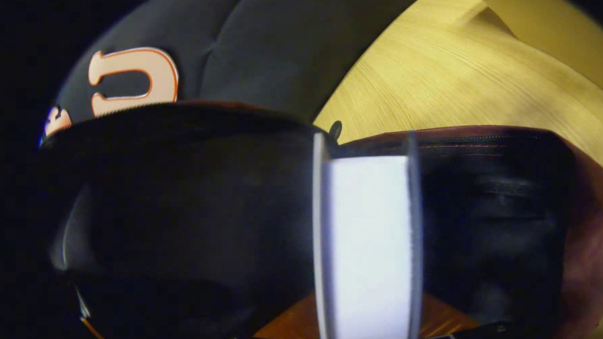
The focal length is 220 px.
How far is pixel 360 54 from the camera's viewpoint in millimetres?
429

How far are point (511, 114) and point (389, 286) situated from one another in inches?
8.75

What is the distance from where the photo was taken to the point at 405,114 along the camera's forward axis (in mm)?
283

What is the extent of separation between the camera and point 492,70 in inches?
6.08

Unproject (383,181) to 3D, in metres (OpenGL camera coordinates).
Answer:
(0.032, -0.005, -0.081)

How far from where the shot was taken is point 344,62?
43.6 cm

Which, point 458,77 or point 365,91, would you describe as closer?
point 458,77

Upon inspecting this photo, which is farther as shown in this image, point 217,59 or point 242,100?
point 242,100

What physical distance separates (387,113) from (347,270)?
1.020ft

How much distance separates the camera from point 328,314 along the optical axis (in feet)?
0.224

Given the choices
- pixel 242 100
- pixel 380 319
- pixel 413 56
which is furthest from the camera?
pixel 242 100

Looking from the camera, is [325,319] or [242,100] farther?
[242,100]

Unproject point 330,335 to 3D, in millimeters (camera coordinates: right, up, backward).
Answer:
(7, -76, -64)

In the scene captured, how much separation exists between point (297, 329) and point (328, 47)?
497 mm

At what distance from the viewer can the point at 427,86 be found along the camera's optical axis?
24.8cm

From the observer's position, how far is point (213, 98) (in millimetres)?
449

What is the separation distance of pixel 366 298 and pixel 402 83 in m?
0.340

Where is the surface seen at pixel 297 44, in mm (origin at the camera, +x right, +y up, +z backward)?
(-27, 284, -373)

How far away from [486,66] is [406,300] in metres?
0.286

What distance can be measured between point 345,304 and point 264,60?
457 mm

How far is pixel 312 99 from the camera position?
0.502 m

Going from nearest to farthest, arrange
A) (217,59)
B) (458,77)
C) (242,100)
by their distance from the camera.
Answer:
(458,77), (217,59), (242,100)

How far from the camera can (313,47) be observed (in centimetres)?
38.5
